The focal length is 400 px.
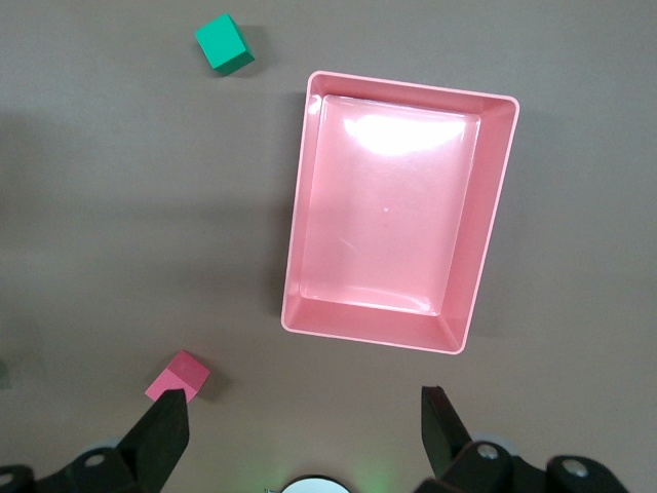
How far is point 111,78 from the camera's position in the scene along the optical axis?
0.550 metres

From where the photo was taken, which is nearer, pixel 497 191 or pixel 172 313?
pixel 497 191

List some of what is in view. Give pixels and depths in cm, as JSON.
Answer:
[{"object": "pink plastic tray", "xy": [395, 211], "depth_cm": 57.1}]

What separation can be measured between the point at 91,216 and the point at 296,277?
328 millimetres

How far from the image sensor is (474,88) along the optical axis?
529 mm

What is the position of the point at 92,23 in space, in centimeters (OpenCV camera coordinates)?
(-32.2, -30.5, 53.3)

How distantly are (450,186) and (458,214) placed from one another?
42 mm

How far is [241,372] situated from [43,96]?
0.503 metres

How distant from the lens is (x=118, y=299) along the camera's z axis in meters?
0.630

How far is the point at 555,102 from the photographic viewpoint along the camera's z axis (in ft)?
1.729

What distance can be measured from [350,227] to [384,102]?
0.179 m

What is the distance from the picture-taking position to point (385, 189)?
1.852 ft

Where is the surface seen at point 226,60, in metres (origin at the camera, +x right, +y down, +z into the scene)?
(-0.130, -0.235, 0.493)

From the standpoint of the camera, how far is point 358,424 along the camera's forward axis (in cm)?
66.1

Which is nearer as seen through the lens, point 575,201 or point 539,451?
point 575,201

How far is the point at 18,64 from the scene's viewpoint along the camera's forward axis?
0.551 metres

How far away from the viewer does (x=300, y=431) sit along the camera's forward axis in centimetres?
67.1

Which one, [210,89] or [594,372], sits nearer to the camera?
[210,89]
